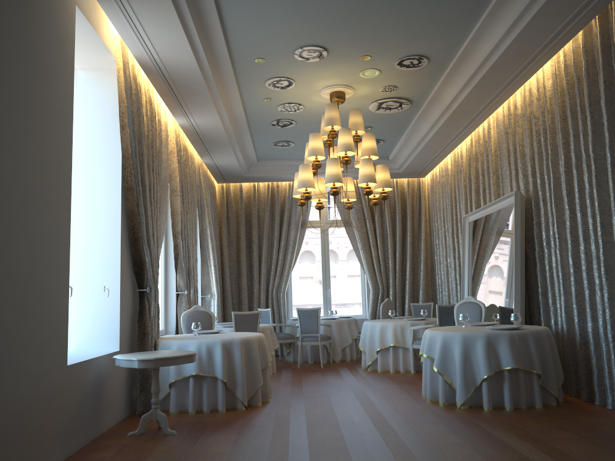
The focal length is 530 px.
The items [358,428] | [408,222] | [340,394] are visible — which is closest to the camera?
[358,428]

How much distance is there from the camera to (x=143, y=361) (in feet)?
16.4

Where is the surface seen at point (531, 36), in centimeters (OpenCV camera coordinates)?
(248, -215, 589)

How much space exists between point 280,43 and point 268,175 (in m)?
5.74

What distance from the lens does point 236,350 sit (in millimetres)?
6345

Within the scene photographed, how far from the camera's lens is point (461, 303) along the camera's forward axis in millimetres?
7842

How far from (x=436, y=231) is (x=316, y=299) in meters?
7.92

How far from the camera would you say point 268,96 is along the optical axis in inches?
318

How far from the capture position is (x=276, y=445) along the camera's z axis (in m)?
4.65

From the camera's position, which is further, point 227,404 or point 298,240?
point 298,240

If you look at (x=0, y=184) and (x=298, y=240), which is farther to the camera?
(x=298, y=240)

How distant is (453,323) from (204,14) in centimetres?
589

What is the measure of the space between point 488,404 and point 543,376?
0.75m

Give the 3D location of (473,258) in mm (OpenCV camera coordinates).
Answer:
(2806, 472, 8999)

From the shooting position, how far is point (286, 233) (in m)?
12.5

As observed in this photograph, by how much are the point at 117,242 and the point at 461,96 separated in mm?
5146

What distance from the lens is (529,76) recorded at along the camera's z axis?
6.98 metres

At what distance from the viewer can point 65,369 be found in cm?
450

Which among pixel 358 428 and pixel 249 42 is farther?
pixel 249 42

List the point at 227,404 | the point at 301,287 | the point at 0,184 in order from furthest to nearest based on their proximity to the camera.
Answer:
the point at 301,287 > the point at 227,404 > the point at 0,184

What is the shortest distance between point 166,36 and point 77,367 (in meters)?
3.43

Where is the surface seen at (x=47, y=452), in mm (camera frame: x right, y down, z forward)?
(-2021, 1732, 4145)

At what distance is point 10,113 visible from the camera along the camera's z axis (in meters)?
3.74
